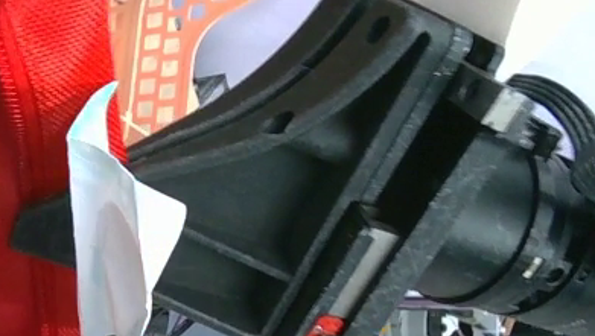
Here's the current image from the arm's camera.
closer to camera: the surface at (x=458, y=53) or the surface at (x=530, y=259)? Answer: surface at (x=458, y=53)
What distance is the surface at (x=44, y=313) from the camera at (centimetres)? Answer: 18.5
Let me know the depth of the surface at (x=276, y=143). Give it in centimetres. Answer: 17.2
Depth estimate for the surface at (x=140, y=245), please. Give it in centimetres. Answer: 13.3
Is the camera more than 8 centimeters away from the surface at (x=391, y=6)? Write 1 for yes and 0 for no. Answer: 1
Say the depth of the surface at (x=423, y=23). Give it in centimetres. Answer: 16.5
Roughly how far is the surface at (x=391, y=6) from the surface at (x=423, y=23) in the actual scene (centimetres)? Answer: 1.1
